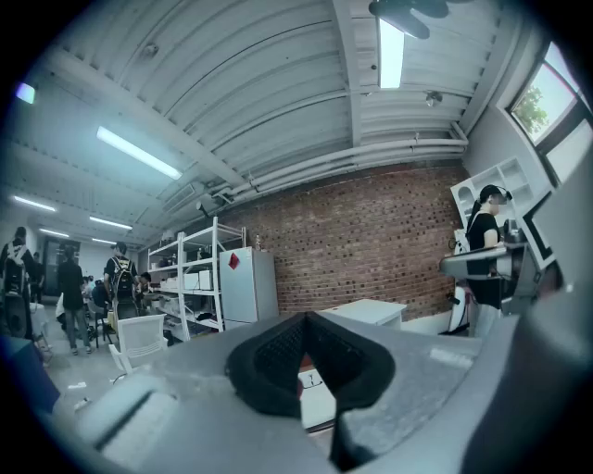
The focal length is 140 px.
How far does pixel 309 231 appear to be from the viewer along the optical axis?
6.359 feet

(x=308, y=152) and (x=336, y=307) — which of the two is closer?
(x=336, y=307)

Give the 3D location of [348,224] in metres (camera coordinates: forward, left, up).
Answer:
(1.780, -0.643, 0.206)

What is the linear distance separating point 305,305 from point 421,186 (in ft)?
7.549

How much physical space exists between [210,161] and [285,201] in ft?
4.064

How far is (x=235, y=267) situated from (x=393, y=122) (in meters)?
2.680

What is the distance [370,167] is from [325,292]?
1.864 m

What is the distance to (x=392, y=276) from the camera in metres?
1.503

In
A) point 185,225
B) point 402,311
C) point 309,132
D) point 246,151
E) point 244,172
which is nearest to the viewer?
point 402,311

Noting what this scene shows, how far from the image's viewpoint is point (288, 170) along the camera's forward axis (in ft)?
5.708

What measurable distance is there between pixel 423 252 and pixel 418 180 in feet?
3.279

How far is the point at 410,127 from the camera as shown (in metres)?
1.284

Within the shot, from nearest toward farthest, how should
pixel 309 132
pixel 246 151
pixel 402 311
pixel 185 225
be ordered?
pixel 402 311, pixel 309 132, pixel 246 151, pixel 185 225

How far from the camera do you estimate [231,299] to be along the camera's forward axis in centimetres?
147.3

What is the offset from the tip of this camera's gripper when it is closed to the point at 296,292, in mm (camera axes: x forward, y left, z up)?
(1750, 49, -664)

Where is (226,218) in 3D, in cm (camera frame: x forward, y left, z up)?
(252.5, 142.6, 43.1)

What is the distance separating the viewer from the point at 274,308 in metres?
1.732

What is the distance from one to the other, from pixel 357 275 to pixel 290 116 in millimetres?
2085

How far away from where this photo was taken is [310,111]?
1.272 metres

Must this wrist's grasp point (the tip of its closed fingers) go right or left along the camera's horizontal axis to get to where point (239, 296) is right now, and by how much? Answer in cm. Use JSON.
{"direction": "left", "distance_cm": 68.8}

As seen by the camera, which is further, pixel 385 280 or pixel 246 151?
pixel 246 151

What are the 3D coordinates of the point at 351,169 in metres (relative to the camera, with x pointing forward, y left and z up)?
(1.840, -0.749, 1.022)

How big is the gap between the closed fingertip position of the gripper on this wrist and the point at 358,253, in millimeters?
1737

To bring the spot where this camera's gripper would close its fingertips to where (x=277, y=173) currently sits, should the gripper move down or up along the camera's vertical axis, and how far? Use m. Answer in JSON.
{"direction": "up", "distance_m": 0.957}

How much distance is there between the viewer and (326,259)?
5.913ft

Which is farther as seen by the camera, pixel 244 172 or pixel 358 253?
pixel 244 172

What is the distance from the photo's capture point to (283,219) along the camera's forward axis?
6.896ft
